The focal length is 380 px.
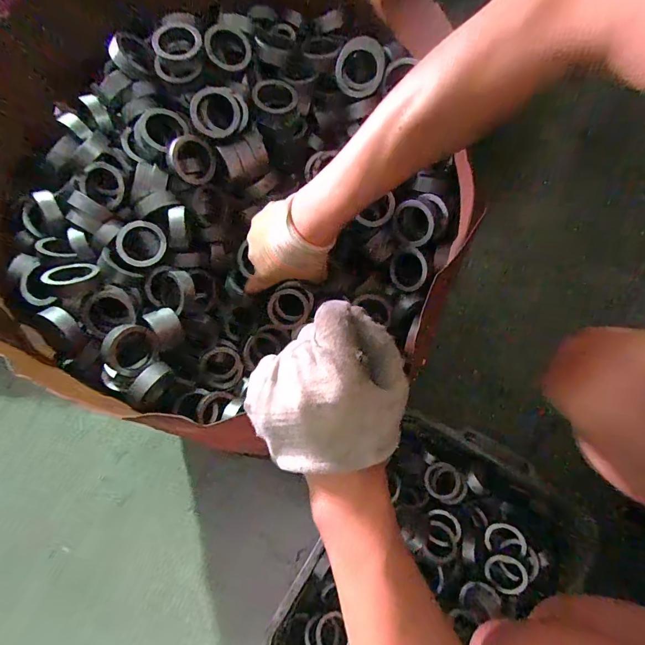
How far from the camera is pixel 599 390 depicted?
0.334 m

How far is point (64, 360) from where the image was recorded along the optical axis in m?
0.395

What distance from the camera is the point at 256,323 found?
491mm

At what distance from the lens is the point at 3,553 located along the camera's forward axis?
2.363 ft

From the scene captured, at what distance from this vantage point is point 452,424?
58.3 centimetres

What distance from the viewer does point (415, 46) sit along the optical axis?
446 millimetres

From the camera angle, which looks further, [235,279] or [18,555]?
[18,555]

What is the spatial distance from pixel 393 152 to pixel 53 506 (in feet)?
2.921

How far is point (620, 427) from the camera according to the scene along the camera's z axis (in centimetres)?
32.7

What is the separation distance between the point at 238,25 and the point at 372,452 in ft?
1.630

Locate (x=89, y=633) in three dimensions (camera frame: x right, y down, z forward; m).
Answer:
(-0.400, 0.533, 0.651)

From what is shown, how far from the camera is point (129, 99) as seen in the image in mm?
446

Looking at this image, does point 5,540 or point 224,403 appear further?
point 5,540

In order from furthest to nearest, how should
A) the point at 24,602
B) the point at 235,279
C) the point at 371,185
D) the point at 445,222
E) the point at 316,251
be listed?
the point at 24,602 → the point at 235,279 → the point at 445,222 → the point at 316,251 → the point at 371,185

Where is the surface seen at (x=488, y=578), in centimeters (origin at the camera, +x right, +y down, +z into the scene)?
(22.7, 35.1, 51.9)

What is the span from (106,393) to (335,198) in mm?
307

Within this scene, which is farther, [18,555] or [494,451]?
[18,555]

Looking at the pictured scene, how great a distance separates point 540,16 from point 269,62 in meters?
0.324

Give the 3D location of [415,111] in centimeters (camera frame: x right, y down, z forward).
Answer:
(6.5, -14.8, 26.6)

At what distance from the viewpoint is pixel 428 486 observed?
57.1 cm

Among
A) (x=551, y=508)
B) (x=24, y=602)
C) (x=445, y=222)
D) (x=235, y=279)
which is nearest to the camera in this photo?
(x=445, y=222)

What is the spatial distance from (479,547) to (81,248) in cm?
64.3

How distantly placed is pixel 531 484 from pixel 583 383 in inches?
10.91
